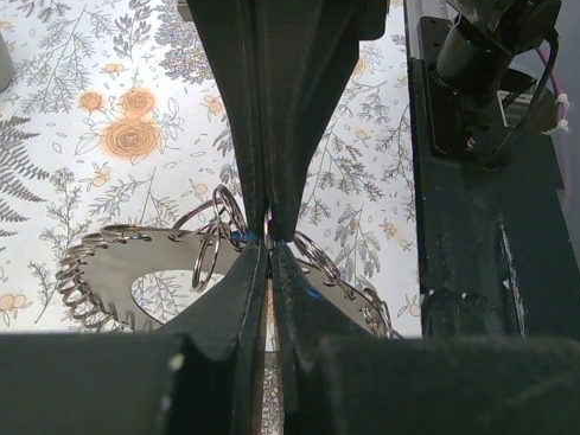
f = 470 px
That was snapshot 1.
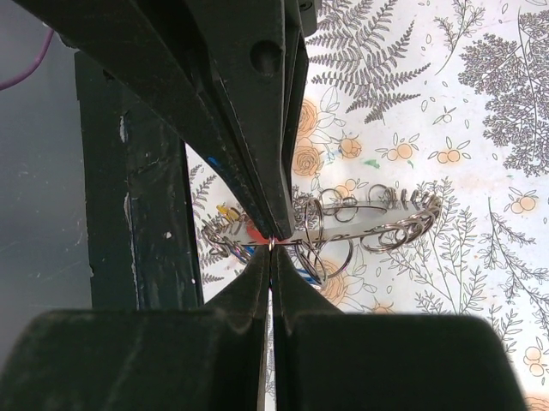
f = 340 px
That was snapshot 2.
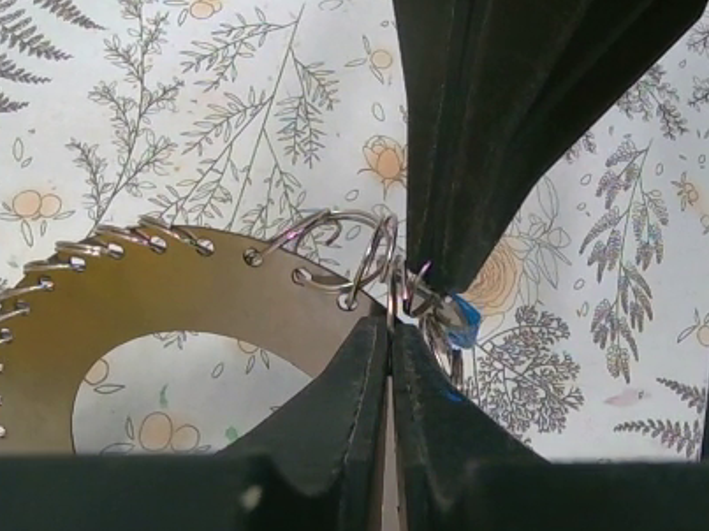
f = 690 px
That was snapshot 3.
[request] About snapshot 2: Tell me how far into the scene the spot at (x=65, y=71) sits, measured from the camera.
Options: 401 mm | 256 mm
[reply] 401 mm
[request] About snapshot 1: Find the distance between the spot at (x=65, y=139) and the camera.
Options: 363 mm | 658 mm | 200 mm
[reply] 363 mm
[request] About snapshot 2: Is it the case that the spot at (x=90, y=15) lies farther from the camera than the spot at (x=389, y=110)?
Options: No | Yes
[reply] No
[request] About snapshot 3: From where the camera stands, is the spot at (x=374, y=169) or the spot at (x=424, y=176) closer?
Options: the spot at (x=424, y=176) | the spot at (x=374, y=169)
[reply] the spot at (x=424, y=176)
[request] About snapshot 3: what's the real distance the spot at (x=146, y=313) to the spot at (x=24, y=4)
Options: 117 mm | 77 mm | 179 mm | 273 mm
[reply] 179 mm
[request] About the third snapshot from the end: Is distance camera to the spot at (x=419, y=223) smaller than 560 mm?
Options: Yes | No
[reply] Yes
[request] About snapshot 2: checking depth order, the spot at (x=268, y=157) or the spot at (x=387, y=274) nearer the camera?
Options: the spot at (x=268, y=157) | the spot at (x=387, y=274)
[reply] the spot at (x=268, y=157)
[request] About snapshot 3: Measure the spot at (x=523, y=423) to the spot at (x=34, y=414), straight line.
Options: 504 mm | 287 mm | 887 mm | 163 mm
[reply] 163 mm
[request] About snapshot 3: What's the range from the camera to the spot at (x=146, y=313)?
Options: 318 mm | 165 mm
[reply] 165 mm
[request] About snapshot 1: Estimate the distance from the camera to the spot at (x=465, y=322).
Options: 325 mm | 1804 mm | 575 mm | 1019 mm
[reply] 325 mm
